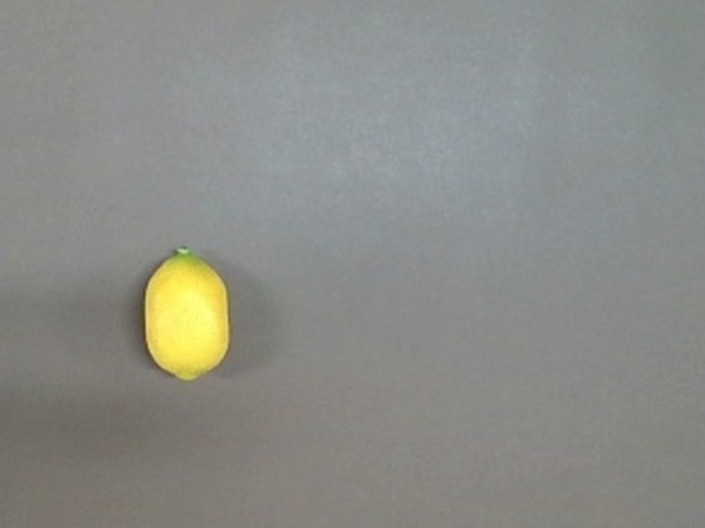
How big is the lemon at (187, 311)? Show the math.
Actual size ≈ 8.9 cm
Edges: (187, 250), (187, 379)
Size in pixels = 379 − 250 = 129 px
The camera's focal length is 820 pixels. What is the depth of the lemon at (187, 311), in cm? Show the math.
Depth = focal length × actual size ÷ size in pixels = 820 × 8.9 ÷ 129 = 56.6 cm
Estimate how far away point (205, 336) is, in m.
0.548
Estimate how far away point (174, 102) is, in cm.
59.7
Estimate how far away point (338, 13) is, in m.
0.590
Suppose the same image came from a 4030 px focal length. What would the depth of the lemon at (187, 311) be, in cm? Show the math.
Depth = focal length × actual size ÷ size in pixels = 4030 × 8.9 ÷ 129 = 278.0 cm
